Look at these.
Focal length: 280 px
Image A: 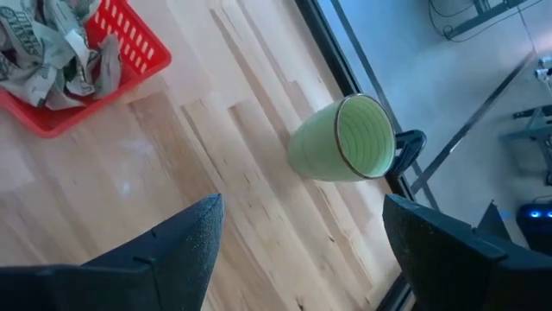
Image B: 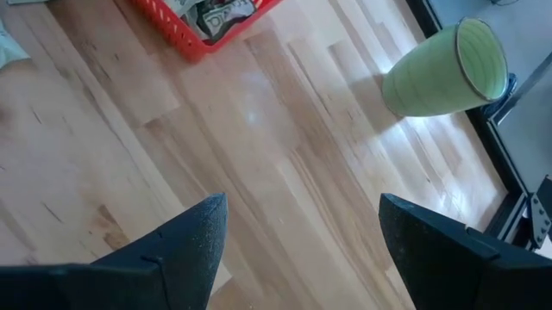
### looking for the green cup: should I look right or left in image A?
Right.

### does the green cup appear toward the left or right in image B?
Right.

